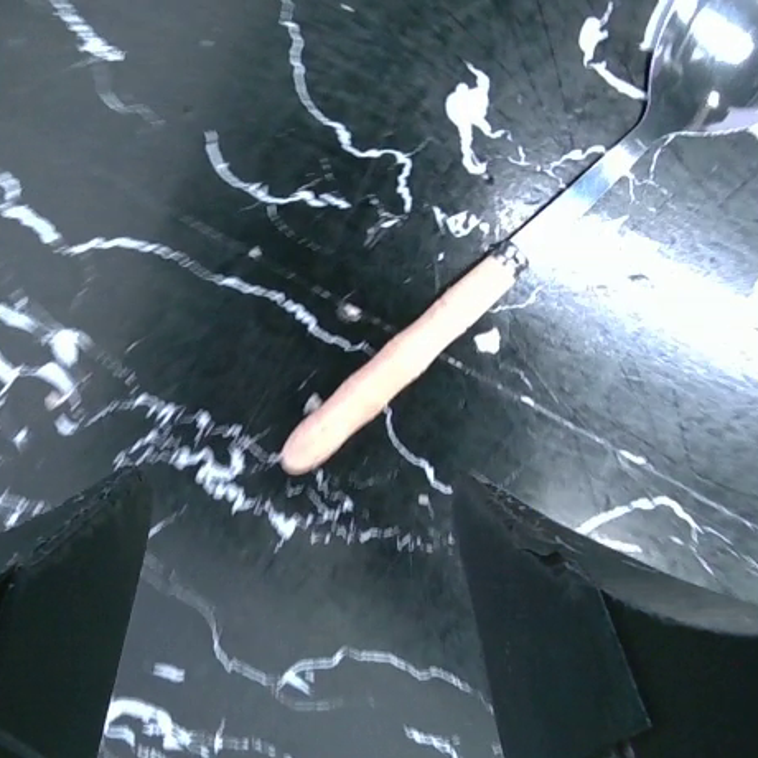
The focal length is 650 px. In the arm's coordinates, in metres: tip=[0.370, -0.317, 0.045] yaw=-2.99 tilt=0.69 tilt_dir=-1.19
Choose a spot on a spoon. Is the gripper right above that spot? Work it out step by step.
Spoon: pixel (739, 65)
Spot straight below the gripper: (316, 461)
Error right in the picture ~ 0.090 m
Error up in the picture ~ 0.093 m
Picture right, in the arm's axes = (cos(yaw), sin(yaw)) = (cos(-2.99), sin(-2.99)) = (-0.989, -0.151)
Picture up, in the arm's axes = (-sin(yaw), cos(yaw)) = (0.151, -0.989)
Move = error right * picture right + error up * picture up = 0.090 * (-0.989, -0.151) + 0.093 * (0.151, -0.989) = (-0.075, -0.106) m
Target = tip + move = (0.370, -0.317) + (-0.075, -0.106) = (0.295, -0.423) m
Distance to move = sqrt((-0.075)**2 + (-0.106)**2) = 0.130 m
Lined up (within 0.02 m)? 0.130 >= 0.02, so no
